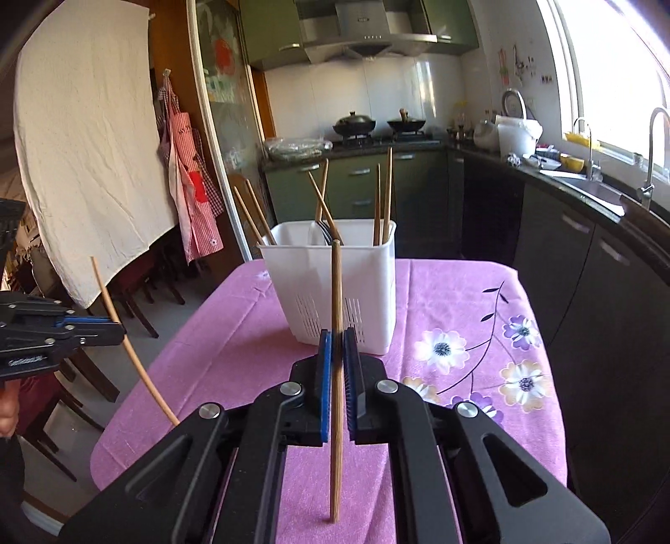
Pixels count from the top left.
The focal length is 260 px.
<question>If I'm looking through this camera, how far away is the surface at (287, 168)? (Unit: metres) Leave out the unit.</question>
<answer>1.66</answer>
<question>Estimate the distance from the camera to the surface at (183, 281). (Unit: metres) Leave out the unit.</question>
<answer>2.14</answer>
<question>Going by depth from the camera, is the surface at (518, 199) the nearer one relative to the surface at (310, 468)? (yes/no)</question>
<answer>no</answer>
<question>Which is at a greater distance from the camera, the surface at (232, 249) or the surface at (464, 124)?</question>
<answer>surface at (464, 124)</answer>
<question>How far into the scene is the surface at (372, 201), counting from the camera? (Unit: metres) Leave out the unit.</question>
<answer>1.78</answer>
